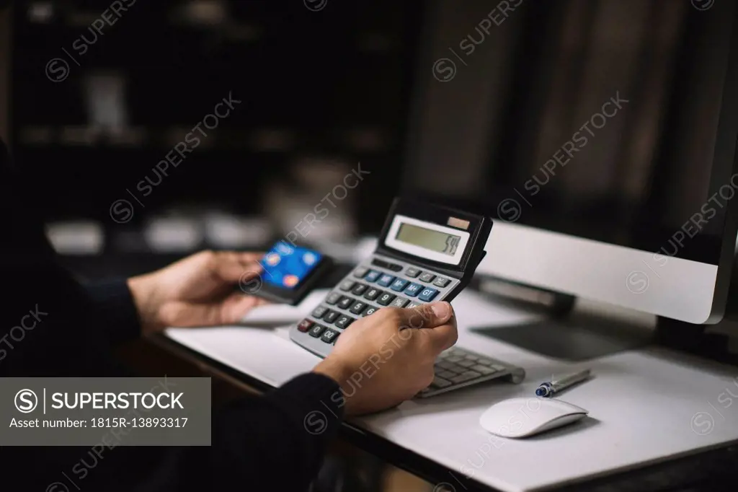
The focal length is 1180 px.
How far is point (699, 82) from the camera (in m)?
1.10
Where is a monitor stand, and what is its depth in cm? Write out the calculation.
Location: (568, 332)
Opposite edges: (472, 327), (654, 340)
Size in pixels = sqrt((654 - 472)**2 + (340 - 327)**2) = 182 px
Real size ~ 20.3 cm
Distance from the camera = focal length * real size / size in pixels = 1180 * 20.3 / 182 = 131.6 cm
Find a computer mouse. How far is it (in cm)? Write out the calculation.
Location: (528, 416)
Opposite edges: (479, 421), (587, 410)
Size in pixels = sqrt((587 - 479)**2 + (421 - 410)**2) = 109 px
Real size ~ 9.4 cm
Distance from the camera = focal length * real size / size in pixels = 1180 * 9.4 / 109 = 101.8 cm
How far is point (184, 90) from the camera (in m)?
1.66
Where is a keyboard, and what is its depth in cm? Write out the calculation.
Location: (396, 293)
Opposite edges: (332, 291), (522, 371)
Size in pixels = sqrt((522 - 332)**2 + (371 - 291)**2) = 206 px
Real size ~ 20.6 cm
Distance from the camera = focal length * real size / size in pixels = 1180 * 20.6 / 206 = 118.0 cm
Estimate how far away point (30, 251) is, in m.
0.95
